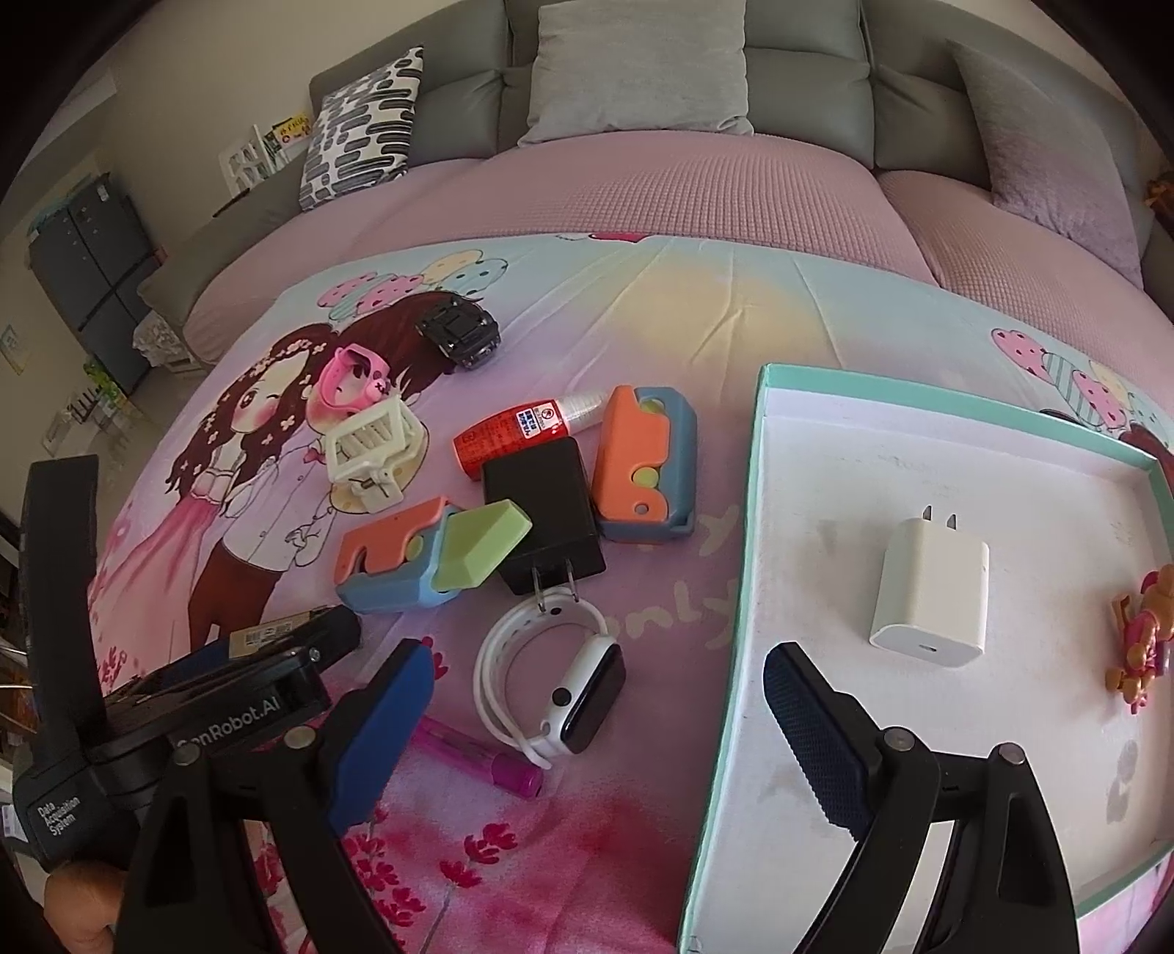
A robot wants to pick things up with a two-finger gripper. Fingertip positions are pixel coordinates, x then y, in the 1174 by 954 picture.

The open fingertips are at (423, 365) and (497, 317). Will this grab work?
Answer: Yes

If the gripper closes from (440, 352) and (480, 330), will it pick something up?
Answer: No

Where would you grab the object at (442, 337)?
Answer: [[414, 366], [506, 318]]

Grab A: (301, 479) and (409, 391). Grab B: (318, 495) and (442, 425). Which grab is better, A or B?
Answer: B

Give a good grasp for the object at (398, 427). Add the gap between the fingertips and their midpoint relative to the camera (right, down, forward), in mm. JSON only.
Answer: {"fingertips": [[324, 486], [436, 437]], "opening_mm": 72, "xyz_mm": [-114, -29, 214]}

